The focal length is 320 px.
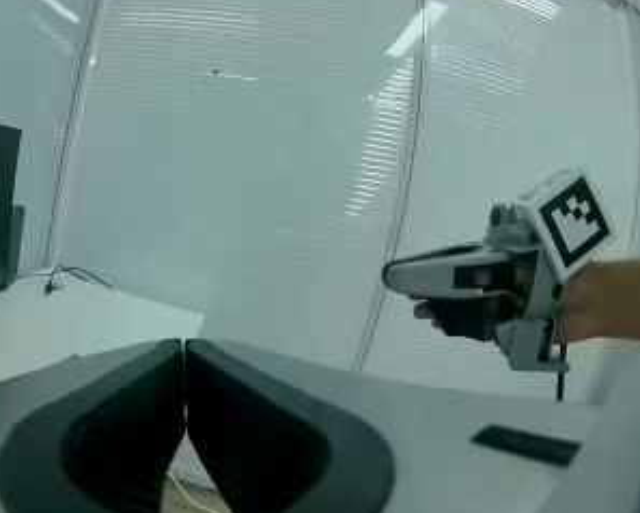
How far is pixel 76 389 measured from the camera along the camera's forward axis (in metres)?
0.061

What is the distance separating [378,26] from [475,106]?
1.361 ft

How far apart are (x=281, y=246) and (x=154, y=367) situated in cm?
94.7

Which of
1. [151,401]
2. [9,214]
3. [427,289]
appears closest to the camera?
[151,401]

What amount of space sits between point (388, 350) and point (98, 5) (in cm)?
156.2

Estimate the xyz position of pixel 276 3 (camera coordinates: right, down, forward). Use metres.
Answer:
(-0.078, -0.802, 0.861)

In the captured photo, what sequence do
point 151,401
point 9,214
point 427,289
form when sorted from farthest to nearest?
point 9,214 → point 427,289 → point 151,401

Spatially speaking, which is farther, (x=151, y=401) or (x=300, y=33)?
(x=300, y=33)

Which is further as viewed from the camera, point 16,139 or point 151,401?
point 16,139

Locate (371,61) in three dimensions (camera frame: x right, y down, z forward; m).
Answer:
(0.201, -0.596, 0.961)

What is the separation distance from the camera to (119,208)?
0.903m

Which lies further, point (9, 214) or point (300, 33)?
point (300, 33)

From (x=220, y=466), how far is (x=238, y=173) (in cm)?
93.7

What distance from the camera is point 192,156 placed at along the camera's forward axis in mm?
914

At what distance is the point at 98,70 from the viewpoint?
78.5 centimetres

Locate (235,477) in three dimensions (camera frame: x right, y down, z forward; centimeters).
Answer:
(-2.0, 6.7, 9.1)

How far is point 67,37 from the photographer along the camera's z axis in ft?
2.060

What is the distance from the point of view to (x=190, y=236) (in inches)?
38.04

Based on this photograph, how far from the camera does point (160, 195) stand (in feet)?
3.020

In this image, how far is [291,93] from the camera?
933 mm

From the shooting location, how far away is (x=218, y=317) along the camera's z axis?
1.039m

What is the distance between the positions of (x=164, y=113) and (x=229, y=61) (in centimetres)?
27.0

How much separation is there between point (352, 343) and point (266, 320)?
0.965 ft
